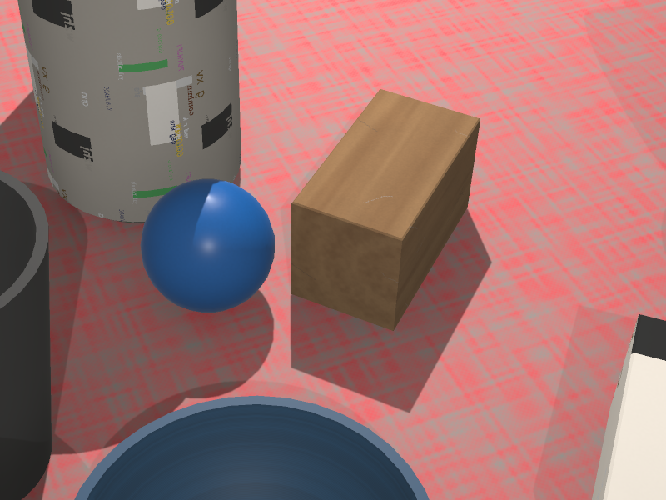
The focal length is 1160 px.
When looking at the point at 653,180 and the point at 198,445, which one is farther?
the point at 653,180

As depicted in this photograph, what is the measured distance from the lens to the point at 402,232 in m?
0.35

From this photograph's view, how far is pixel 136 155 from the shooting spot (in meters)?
0.38

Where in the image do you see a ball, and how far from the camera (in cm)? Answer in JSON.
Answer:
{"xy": [207, 245], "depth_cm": 35.2}

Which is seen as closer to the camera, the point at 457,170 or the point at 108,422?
the point at 108,422

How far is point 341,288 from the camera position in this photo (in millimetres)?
375

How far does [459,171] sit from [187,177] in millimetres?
93

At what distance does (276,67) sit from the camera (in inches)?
19.09

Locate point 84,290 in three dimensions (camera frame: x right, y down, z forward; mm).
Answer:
(-83, 13, 387)

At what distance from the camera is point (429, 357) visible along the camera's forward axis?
37.0 cm

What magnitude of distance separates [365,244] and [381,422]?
0.05m

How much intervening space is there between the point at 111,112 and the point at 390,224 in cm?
9.7

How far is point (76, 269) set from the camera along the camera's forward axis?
39.4cm

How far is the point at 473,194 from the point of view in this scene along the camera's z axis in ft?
1.41

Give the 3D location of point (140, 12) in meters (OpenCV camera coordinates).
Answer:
(-0.058, -0.071, 0.348)

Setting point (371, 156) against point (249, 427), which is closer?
point (249, 427)

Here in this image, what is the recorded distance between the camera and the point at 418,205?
1.186 feet

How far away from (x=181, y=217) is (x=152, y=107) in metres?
0.04
